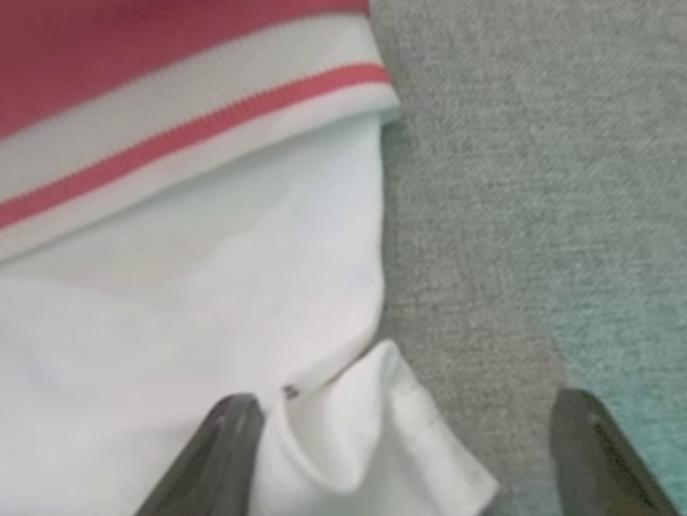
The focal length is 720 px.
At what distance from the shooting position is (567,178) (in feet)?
0.380

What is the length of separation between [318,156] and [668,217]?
5.6 centimetres

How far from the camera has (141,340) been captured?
10.4 cm

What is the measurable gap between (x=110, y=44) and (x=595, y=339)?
0.083 m

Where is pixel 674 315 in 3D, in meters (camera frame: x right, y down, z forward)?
(0.050, 0.009, 0.105)

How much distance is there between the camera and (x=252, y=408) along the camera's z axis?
9.6 centimetres

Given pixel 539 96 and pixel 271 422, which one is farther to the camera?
pixel 539 96

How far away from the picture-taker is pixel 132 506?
0.292 feet

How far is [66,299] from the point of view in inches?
4.17

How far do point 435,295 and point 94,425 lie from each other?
0.051m

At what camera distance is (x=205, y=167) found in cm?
11.2

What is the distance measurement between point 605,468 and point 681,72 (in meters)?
0.075

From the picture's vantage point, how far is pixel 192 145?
11.2 cm

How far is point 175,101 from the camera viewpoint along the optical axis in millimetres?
113

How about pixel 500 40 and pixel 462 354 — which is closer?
pixel 462 354

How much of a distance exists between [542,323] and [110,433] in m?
0.062

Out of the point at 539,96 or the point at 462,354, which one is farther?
the point at 539,96

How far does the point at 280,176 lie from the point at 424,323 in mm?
31

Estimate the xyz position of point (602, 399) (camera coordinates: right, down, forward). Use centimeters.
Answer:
(3.7, 2.0, 9.9)

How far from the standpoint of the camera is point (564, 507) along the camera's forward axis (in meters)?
0.087

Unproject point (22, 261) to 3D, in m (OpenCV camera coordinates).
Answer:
(-0.046, 0.001, 0.108)
